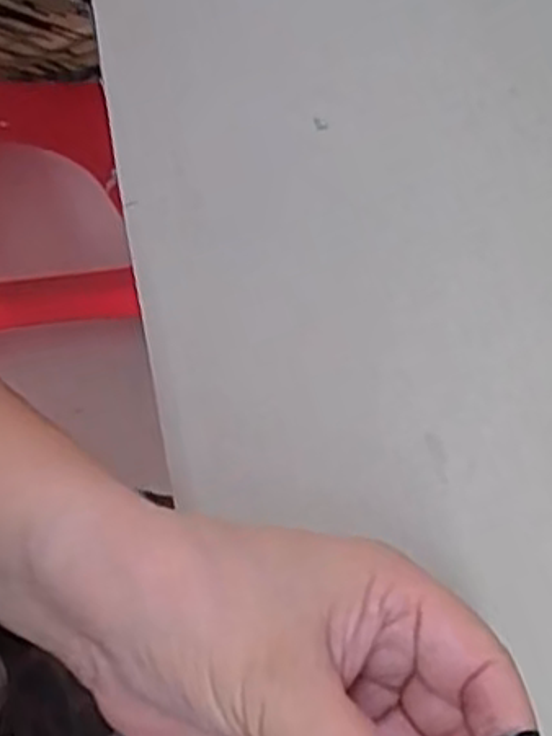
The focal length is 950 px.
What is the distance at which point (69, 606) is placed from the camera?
26.4 cm

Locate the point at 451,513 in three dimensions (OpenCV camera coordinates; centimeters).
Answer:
(5.8, 4.7, 31.2)

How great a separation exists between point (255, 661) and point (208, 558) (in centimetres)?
3.1

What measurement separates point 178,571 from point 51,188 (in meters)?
1.254

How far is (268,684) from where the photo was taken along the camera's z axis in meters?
0.231

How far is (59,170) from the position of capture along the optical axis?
1386 millimetres

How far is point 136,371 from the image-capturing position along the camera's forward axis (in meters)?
1.136

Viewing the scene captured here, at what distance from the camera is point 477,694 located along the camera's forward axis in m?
0.249

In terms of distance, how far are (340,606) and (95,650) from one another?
66 mm

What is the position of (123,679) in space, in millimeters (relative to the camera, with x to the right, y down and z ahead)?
(-39, 79, 259)

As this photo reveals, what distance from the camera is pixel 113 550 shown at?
0.265 m

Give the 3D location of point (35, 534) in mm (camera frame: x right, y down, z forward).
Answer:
(-66, 45, 274)

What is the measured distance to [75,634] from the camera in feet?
0.879

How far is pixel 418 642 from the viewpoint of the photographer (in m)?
0.254

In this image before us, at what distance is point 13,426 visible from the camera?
0.313 meters

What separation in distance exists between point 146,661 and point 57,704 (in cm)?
15.7
